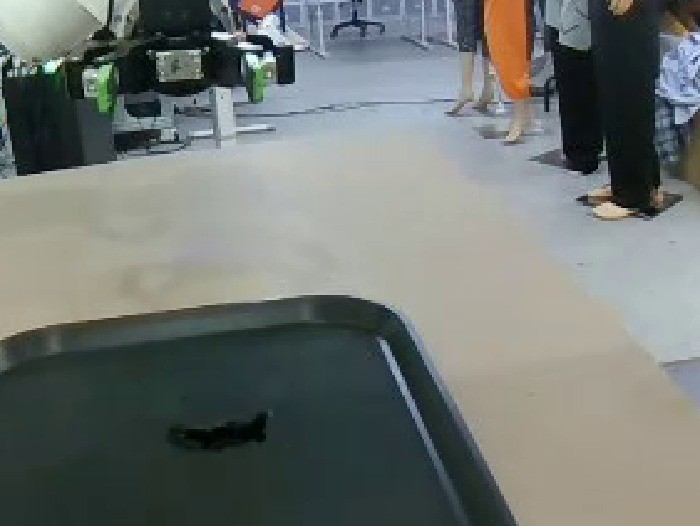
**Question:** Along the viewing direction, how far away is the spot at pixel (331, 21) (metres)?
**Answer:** roughly 5.606 m

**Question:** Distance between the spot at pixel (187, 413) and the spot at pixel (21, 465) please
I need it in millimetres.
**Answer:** roughly 86 mm

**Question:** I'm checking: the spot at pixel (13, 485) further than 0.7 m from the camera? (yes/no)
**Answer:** no

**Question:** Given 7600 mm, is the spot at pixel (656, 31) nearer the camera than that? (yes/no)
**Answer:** yes

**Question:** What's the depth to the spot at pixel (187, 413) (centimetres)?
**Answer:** roughly 43.7 cm

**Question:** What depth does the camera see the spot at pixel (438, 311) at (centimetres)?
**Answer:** roughly 54.5 cm

